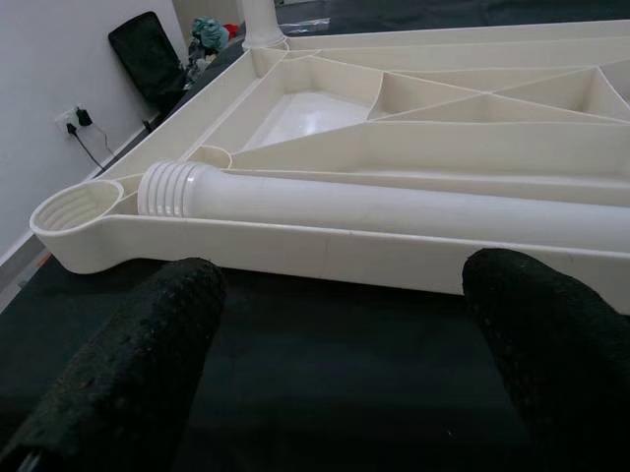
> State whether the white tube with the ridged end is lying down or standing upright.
It is lying down.
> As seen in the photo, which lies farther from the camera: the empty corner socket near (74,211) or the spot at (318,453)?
the empty corner socket near (74,211)
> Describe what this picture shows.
Two dark gripper fingers are in front of an upturned cream plastic frame, which has a white tube with a ridged end lying in it, on a dark surface.
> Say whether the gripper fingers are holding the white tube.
No, they aren't.
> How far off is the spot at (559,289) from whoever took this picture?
7.3cm
